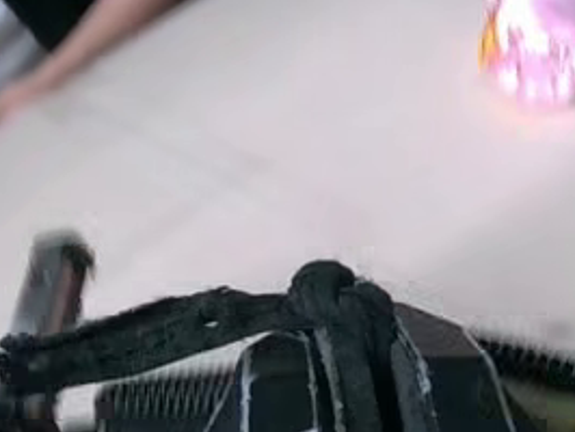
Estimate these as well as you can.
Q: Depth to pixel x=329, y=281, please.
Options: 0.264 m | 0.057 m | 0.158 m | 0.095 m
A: 0.095 m
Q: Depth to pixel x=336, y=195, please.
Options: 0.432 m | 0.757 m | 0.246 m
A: 0.432 m
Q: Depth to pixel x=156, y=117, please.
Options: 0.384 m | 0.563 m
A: 0.563 m
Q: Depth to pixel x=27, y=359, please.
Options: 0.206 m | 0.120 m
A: 0.120 m
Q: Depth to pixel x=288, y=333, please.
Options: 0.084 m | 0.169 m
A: 0.084 m
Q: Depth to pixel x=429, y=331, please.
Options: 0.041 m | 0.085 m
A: 0.085 m
